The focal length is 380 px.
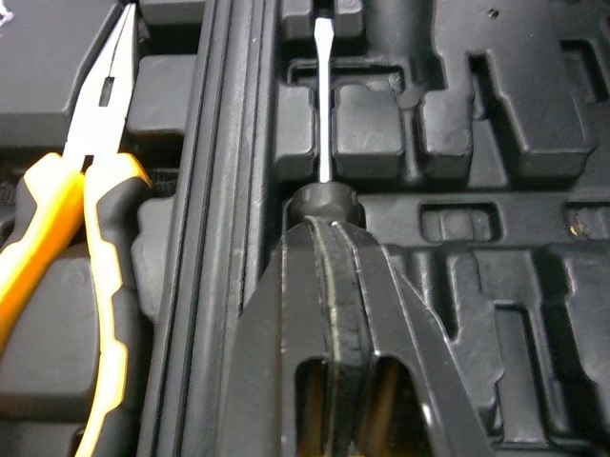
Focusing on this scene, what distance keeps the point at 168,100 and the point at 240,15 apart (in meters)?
0.039

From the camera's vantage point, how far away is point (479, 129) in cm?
12.3

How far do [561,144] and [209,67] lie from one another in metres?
0.111

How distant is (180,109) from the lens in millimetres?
118

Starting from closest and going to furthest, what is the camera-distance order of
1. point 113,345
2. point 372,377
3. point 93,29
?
1. point 372,377
2. point 113,345
3. point 93,29

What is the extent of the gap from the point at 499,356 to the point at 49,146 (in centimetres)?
14.7

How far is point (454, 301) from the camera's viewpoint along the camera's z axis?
0.099 metres

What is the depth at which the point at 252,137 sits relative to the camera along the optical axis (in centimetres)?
10.9

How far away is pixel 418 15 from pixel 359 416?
0.140 m

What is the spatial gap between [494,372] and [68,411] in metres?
0.107

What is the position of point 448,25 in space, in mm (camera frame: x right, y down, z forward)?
(50, -71, 129)

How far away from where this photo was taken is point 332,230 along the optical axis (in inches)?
3.30

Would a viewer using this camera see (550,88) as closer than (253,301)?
No

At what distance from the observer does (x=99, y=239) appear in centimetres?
10.0

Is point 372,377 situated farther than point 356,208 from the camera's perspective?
No

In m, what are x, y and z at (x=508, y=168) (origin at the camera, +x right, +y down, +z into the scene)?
(0.064, -0.018, 0.116)

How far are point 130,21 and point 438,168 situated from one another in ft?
0.401

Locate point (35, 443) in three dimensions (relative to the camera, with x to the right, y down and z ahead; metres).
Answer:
(-0.068, 0.054, 0.093)

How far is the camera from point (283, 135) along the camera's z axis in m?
0.113

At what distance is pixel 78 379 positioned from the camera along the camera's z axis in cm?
9.1

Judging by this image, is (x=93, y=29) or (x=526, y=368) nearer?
(x=526, y=368)

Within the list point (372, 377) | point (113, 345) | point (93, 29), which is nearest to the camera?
point (372, 377)

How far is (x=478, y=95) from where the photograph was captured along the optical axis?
4.99 inches
